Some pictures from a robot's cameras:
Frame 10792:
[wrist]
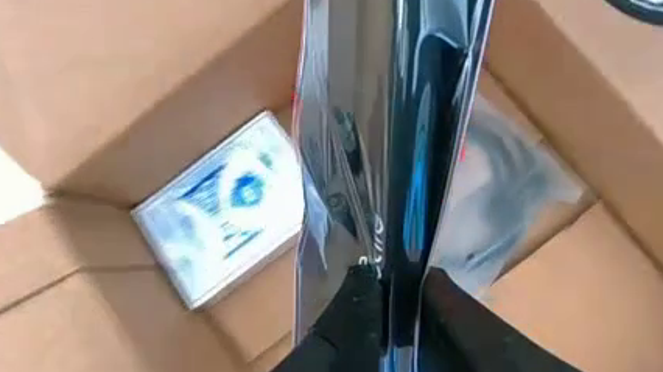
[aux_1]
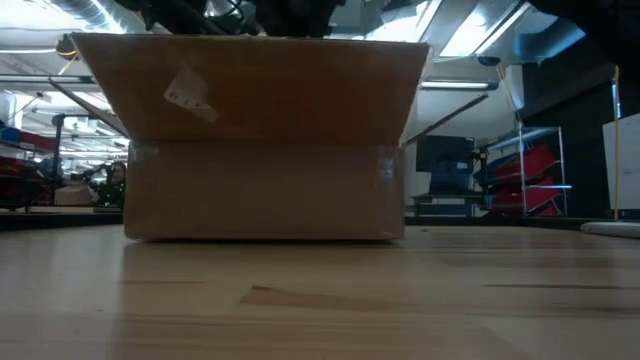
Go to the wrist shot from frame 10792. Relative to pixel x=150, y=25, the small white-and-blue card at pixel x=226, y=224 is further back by 2.6in.
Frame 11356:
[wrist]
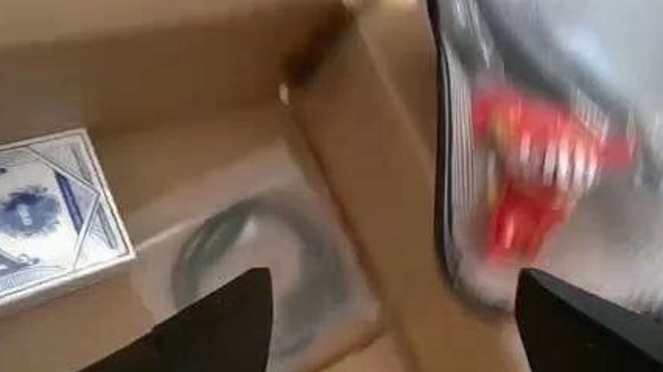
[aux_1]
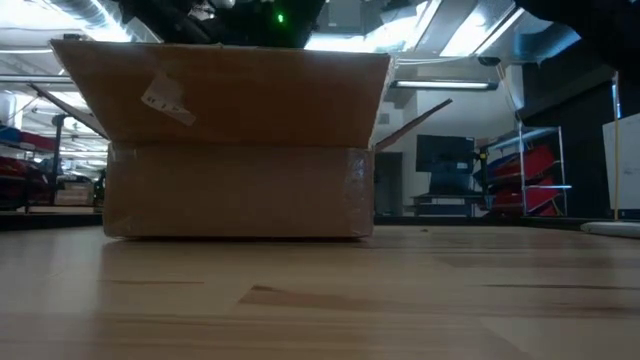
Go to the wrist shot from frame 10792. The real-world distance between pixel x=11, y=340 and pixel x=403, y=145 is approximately 7.8in.
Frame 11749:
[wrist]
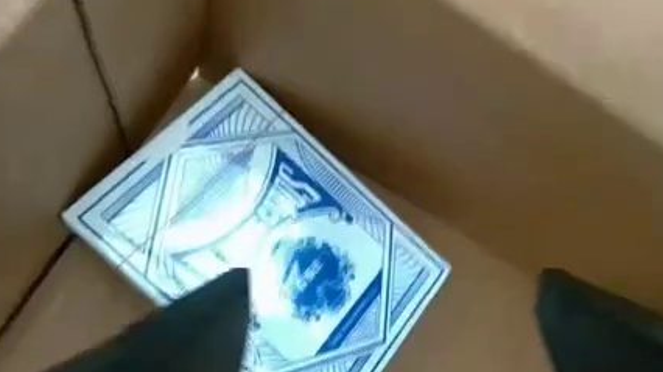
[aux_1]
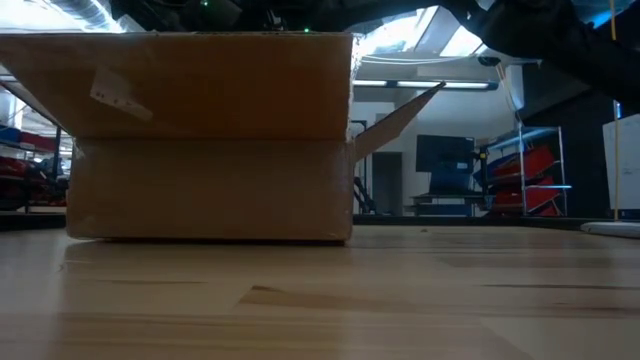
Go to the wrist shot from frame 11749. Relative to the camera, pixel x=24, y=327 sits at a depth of 5.9in.
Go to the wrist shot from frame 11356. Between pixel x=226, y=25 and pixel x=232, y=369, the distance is 6.5in.
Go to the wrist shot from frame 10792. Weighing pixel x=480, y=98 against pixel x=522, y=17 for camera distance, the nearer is pixel x=522, y=17.
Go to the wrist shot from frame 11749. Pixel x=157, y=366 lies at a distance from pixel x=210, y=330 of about 0.6in.
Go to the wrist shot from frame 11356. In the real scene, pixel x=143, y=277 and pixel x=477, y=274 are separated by 6.1in, point to point.
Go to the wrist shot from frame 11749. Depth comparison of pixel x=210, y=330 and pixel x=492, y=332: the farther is pixel x=492, y=332.
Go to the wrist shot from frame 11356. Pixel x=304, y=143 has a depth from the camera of 11.7in.
